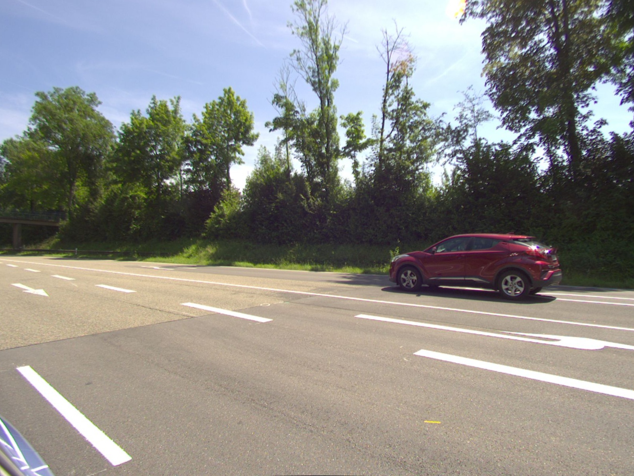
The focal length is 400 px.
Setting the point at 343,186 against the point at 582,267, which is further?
the point at 343,186

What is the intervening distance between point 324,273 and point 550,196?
1126 cm

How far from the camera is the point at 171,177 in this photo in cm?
4159

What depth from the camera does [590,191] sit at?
1661 cm

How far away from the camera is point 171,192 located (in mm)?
39291

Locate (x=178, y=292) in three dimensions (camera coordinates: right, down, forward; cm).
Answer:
(-386, 149, 1110)

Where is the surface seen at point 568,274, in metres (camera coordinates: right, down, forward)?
(5.30, 0.74, 8.26)

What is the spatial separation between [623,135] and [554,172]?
303 centimetres

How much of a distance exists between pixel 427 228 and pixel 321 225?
7429 mm

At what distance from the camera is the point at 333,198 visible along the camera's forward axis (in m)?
26.0

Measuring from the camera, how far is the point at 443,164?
68.9ft

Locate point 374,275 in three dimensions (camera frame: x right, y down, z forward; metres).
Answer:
(2.63, 1.63, 17.92)

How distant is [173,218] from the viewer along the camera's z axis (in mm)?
37528

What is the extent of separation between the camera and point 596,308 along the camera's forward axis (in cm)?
790

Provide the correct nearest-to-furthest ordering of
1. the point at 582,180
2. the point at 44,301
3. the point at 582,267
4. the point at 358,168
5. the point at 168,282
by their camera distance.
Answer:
1. the point at 582,267
2. the point at 44,301
3. the point at 168,282
4. the point at 582,180
5. the point at 358,168

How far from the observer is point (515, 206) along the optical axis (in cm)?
1829

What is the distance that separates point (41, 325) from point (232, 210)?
1053 inches

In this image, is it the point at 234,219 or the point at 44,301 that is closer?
the point at 44,301

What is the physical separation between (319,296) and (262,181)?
67.4ft

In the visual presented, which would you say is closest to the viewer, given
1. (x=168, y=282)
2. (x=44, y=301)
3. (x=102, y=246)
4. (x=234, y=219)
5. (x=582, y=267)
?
(x=582, y=267)

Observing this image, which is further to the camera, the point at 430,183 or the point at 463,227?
the point at 430,183

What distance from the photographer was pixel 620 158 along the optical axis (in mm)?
16525

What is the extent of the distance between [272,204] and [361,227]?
8513 mm
